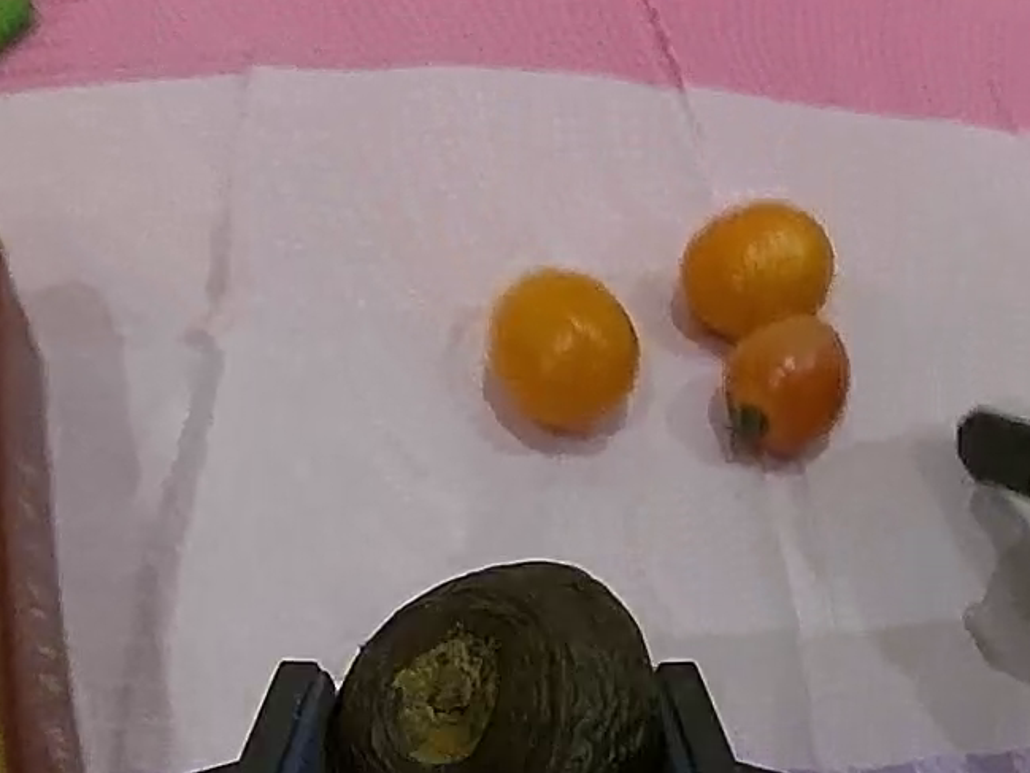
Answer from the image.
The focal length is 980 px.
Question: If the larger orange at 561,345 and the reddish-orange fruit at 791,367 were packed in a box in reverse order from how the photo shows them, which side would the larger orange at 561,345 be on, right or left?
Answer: Right

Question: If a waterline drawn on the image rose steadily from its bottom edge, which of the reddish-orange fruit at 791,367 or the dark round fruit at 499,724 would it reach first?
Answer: The dark round fruit

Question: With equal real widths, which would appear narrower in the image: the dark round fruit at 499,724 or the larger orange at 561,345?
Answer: The larger orange

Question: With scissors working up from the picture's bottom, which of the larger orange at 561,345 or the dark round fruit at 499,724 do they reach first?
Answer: The dark round fruit

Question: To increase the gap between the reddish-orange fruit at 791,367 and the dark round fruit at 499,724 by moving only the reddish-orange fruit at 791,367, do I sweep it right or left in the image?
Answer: Right

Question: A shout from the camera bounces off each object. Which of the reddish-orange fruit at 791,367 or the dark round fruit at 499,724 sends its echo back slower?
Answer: The reddish-orange fruit

